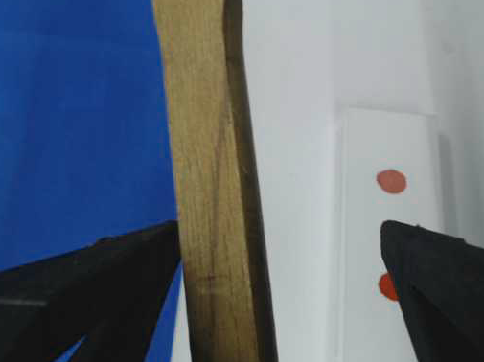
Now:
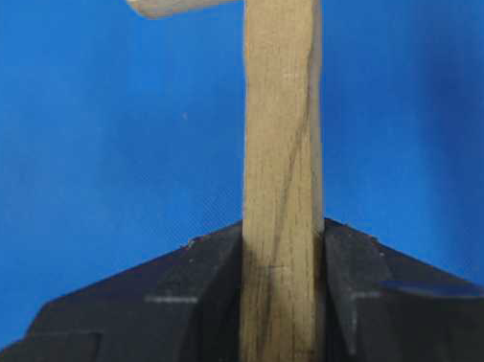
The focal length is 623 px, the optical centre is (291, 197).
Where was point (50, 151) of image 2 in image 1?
out of view
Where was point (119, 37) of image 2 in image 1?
out of view
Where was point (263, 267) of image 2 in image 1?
moved
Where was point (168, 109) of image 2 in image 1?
out of view
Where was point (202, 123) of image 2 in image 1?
out of view
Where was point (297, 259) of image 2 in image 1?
moved
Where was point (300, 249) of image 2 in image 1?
moved
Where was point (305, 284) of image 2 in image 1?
moved
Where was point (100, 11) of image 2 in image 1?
out of view
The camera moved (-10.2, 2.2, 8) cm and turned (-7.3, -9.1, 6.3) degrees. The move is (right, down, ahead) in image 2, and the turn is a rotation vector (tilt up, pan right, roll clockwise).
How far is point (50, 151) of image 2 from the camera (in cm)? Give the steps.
Same point in image 1: out of view, so can't triangulate
Depth ≈ 30.2 cm
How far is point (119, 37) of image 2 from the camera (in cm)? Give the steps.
Same point in image 1: out of view, so can't triangulate
Depth ≈ 32.0 cm
